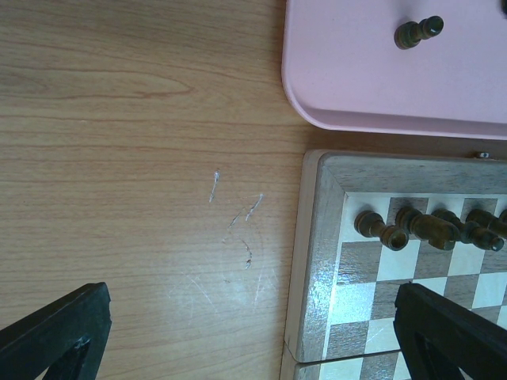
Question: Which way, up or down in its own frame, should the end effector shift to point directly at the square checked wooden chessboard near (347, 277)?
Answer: Down

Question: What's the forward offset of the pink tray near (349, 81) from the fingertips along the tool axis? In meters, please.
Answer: About 0.14 m

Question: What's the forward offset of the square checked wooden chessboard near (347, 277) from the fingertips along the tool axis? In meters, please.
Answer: About 0.09 m

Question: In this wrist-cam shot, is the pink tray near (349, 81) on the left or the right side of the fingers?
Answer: Right

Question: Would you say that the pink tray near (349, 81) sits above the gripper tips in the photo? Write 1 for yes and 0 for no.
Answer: 1

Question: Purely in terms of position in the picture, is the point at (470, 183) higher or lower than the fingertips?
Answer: Higher

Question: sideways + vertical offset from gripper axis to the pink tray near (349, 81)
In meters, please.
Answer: 0.06 m to the right and 0.05 m up

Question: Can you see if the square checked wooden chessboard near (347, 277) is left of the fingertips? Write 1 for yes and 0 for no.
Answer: 0

